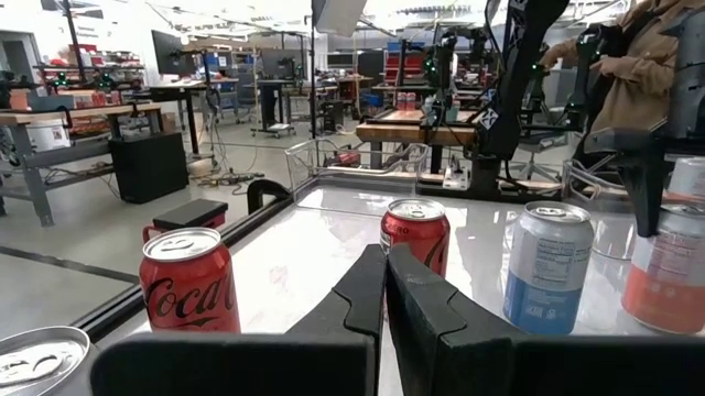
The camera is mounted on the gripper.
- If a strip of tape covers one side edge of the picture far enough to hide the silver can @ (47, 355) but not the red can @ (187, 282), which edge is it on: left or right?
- left
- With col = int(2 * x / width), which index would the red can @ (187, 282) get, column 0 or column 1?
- column 0
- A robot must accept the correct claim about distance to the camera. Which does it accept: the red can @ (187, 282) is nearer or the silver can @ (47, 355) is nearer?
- the silver can is nearer
